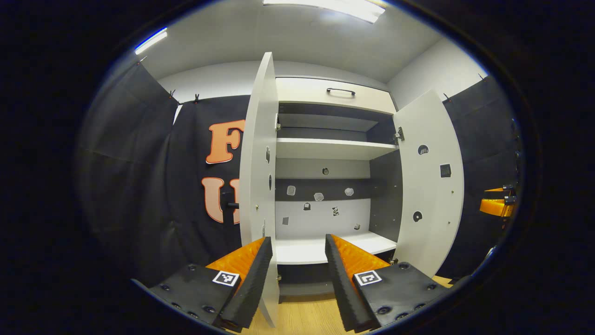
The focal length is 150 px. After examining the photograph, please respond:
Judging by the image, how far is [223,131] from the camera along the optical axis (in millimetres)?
712

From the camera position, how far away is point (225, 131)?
0.71 metres

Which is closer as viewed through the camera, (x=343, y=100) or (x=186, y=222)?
(x=343, y=100)

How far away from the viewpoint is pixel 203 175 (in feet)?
2.33

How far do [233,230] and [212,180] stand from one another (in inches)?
12.81

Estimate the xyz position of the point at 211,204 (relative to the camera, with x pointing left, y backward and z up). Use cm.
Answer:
(46.3, -69.1, -21.9)

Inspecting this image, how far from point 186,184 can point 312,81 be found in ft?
2.71

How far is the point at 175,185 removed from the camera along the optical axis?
64.4 cm

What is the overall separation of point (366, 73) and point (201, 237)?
2.73 metres

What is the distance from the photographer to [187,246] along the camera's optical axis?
2.016ft

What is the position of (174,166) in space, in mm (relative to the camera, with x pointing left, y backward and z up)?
(722, -652, 20)

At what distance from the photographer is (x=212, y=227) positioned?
677 mm

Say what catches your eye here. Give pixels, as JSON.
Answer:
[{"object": "bare white shelves", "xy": [325, 147]}, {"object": "top drawer", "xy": [334, 93]}]

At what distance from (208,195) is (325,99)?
2.433 ft

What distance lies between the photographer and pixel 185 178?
0.66 m

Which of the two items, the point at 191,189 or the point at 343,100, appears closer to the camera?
the point at 343,100

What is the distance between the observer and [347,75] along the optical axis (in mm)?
1557

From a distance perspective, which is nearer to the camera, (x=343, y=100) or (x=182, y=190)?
(x=343, y=100)
